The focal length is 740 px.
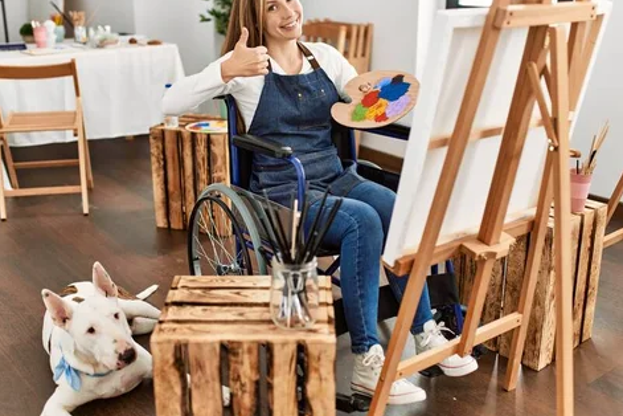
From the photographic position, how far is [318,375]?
1532 millimetres

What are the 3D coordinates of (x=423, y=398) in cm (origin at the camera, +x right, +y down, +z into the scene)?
(32, 54, 214)

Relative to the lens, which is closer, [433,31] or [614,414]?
[433,31]

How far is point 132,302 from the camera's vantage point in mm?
2545

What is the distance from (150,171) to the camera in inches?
175

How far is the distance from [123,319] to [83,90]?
271cm

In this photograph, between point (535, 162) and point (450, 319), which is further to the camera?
point (450, 319)

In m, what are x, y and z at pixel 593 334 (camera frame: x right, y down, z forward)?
(0.96, 0.43, 2.54)

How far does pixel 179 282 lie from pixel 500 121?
84cm

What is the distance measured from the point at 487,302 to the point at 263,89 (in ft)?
3.25

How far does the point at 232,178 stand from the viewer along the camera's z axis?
7.56 ft

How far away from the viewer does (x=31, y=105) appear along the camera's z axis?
4.32 metres

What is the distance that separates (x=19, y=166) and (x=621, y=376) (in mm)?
3173

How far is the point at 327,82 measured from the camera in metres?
2.34

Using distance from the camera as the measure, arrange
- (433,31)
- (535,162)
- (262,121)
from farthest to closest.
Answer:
(262,121) → (535,162) → (433,31)

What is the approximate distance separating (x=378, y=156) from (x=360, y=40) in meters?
0.73

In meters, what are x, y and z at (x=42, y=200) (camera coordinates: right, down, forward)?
(-1.43, -0.04, 3.95)

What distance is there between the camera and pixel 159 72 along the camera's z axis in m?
4.74

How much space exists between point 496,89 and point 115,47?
356cm

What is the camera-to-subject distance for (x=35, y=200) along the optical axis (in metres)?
3.95

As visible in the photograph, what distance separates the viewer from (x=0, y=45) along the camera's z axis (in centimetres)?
457

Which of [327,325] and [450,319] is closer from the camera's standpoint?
[327,325]

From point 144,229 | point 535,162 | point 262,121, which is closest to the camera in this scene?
point 535,162
